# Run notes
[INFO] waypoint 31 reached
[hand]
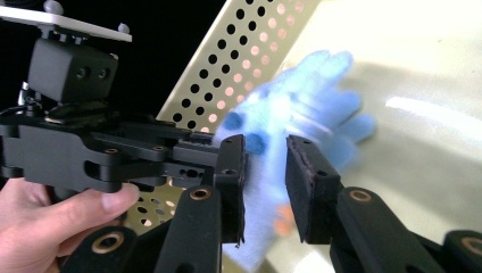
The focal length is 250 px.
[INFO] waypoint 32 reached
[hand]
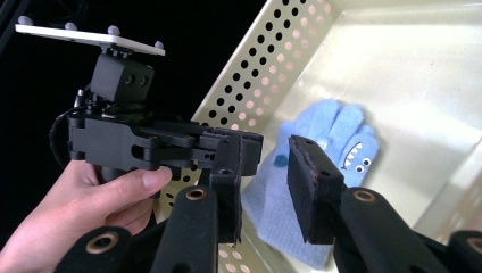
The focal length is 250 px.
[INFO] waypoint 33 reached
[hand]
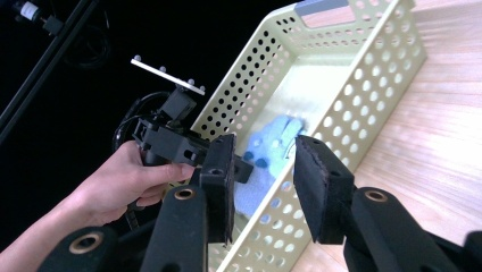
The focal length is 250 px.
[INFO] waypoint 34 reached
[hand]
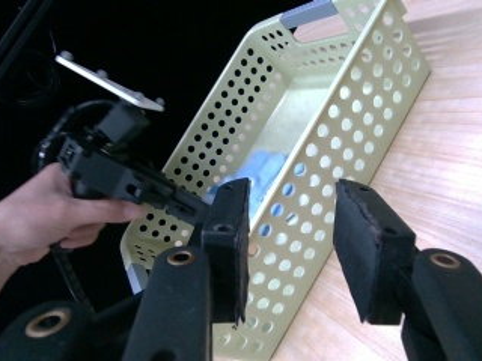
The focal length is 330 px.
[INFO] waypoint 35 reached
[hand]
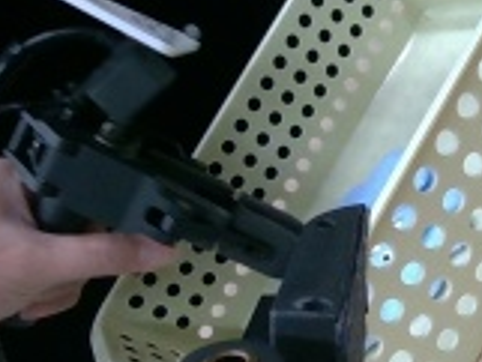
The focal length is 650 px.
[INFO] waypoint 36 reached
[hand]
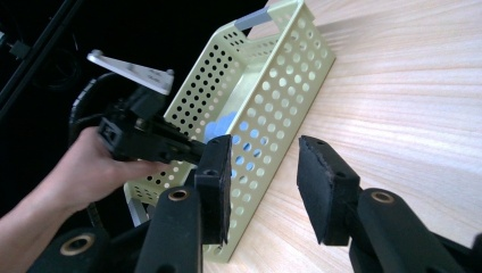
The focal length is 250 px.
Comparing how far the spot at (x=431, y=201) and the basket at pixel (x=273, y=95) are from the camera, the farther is the basket at pixel (x=273, y=95).
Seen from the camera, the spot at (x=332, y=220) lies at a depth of eight centimetres.
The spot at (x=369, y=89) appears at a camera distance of twenty-four centimetres.
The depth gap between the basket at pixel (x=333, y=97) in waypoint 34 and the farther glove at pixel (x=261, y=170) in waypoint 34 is sixteen centimetres.
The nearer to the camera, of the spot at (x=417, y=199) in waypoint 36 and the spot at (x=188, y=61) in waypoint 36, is the spot at (x=417, y=199) in waypoint 36.
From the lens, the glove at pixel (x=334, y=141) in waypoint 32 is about twenty centimetres away.
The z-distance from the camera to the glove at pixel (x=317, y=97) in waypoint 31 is fourteen centimetres.
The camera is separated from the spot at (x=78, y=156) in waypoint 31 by twelve centimetres.
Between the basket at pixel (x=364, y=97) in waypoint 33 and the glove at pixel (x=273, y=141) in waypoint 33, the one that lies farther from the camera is the glove.
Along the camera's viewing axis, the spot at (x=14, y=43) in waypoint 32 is sixty-two centimetres out.
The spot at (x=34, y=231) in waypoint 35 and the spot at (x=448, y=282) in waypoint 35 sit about twenty centimetres from each other.
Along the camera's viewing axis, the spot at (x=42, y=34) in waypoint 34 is eighty centimetres out.
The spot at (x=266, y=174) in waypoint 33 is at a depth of twenty-nine centimetres.
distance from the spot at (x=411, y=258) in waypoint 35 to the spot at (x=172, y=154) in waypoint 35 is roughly seventeen centimetres
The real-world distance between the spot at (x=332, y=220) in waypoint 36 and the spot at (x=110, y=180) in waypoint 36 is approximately twenty-five centimetres.
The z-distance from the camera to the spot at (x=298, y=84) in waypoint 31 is fourteen centimetres.
